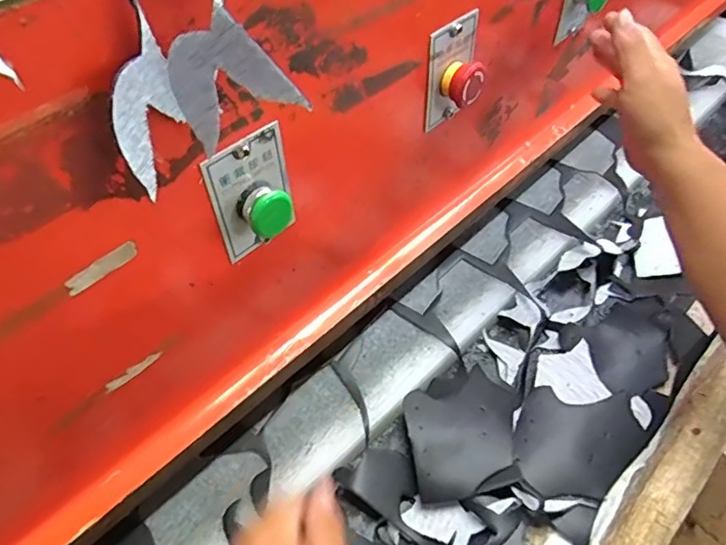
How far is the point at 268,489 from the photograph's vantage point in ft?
1.51

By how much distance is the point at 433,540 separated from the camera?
0.46 meters

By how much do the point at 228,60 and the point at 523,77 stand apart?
418 millimetres

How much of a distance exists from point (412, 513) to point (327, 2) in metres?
0.41

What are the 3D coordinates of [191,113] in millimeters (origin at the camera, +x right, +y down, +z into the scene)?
(-91, -84, 286)

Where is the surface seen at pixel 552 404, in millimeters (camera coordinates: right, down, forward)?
(182, 127, 521)

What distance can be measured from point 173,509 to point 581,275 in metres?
0.50

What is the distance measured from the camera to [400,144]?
2.210ft

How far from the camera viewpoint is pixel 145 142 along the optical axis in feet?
0.90

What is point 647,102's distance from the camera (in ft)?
1.41

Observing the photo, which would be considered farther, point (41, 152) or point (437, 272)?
point (437, 272)

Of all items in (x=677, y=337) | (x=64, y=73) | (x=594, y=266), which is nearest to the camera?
(x=64, y=73)

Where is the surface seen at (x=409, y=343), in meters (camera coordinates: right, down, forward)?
(0.047, 0.073, 0.556)

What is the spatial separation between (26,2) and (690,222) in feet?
1.50

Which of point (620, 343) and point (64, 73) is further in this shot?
point (620, 343)

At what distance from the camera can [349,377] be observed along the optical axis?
1.739 feet

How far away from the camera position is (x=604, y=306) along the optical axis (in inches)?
24.14

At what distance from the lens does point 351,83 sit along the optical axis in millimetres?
383

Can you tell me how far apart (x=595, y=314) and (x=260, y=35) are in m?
0.47

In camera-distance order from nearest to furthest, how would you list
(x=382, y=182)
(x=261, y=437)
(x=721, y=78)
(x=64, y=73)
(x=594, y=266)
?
(x=64, y=73) < (x=261, y=437) < (x=594, y=266) < (x=382, y=182) < (x=721, y=78)

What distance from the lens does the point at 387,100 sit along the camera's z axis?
63.0 centimetres

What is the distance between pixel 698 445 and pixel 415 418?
23.9cm

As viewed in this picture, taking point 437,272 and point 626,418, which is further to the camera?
point 437,272
